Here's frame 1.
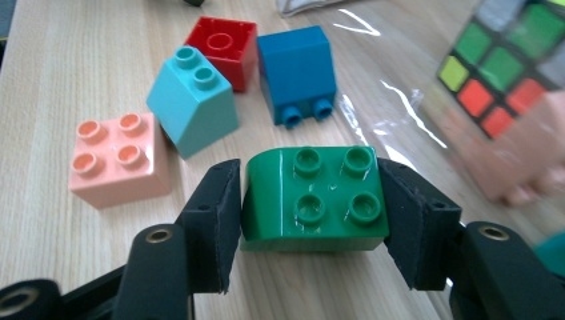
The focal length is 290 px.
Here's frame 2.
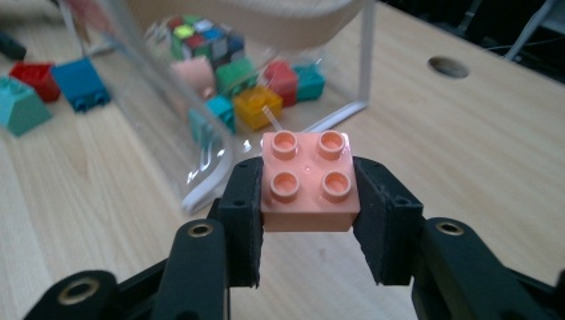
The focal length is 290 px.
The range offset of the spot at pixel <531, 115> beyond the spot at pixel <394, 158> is 5.6 centimetres.
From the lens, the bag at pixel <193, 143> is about 24.7 centimetres away.
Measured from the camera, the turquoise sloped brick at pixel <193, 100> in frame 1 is 11.7 centimetres away.
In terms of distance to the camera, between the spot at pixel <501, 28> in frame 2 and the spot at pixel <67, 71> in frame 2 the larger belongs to the spot at pixel <501, 28> in frame 2.
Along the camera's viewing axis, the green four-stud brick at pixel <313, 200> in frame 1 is 8.0 centimetres out.
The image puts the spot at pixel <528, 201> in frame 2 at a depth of 23.3 centimetres.
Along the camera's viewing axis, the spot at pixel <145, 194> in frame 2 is 21.2 centimetres out.
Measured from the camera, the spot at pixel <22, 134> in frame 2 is 23.9 centimetres away.
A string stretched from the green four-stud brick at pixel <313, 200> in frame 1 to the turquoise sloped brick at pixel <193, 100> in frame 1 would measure 6.8 centimetres.
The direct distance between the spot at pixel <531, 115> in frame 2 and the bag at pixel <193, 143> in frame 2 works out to 35.0 centimetres.
